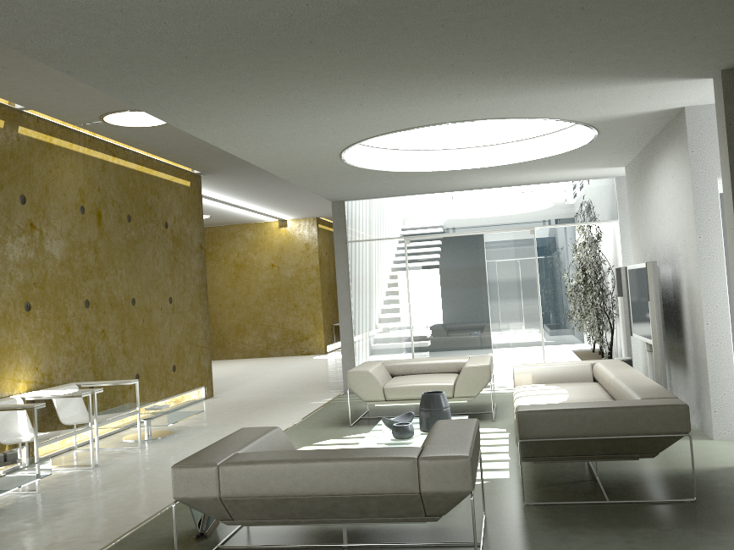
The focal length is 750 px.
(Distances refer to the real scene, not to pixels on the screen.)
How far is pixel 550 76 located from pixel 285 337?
45.6 ft

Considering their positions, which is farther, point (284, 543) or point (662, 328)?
point (662, 328)

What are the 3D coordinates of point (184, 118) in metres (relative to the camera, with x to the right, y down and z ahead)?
(-1.31, -1.13, 5.40)

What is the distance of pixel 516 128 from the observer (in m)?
7.76

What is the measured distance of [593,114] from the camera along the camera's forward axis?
6125mm

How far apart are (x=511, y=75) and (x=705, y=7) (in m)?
1.31

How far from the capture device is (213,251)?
18535mm

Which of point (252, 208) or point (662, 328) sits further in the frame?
point (252, 208)

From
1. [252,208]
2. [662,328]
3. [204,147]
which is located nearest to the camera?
[662,328]

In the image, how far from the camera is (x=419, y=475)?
11.5 ft

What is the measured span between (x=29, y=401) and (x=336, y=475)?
178 inches

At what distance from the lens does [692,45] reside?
14.5 feet

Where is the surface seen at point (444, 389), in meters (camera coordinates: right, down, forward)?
(0.78, 1.15, 7.57)

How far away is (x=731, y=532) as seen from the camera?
3.85 m

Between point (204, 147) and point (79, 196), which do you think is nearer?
point (79, 196)

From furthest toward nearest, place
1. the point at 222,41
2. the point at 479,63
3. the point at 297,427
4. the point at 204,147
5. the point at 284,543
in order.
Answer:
the point at 204,147, the point at 297,427, the point at 479,63, the point at 284,543, the point at 222,41

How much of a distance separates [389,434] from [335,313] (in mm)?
13288

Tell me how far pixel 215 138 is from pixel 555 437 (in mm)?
3539

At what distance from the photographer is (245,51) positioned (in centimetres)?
405

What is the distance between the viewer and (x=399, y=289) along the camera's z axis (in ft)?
34.3

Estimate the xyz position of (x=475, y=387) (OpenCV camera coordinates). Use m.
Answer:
(1.09, 1.12, 7.53)

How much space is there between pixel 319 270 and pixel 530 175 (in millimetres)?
9308

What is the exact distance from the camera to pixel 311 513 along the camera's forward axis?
371cm
